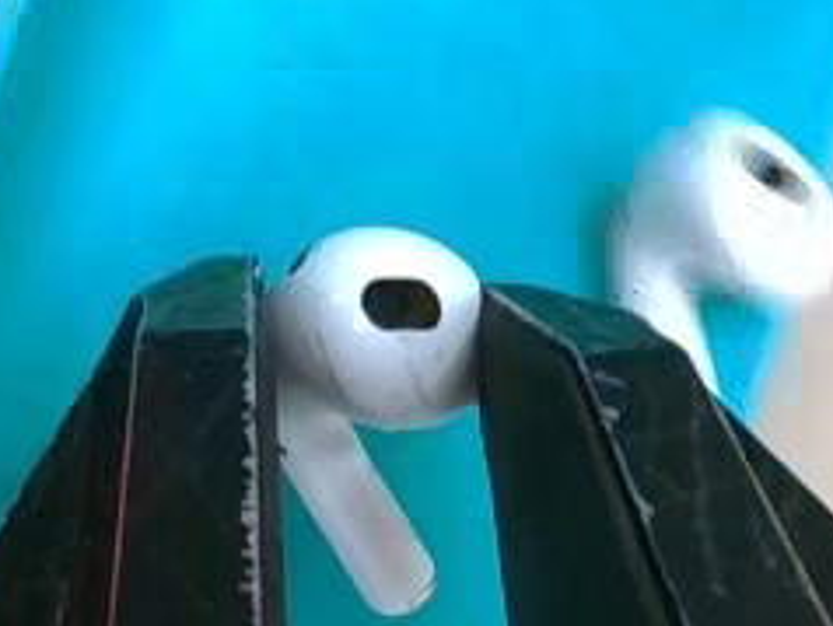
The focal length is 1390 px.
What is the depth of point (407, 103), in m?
0.127
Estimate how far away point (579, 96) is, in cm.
12.9
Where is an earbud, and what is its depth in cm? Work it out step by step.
Position in the image: (729, 218)
Endpoints: (645, 164), (789, 307)
Apparent size = √((789 - 645)² + (307 - 164)²) = 203 px
Physical size ≈ 1.7 cm
Depth = focal length · physical size / apparent size = 1390 · 1.7 / 203 = 11.6 cm
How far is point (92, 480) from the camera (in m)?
0.072
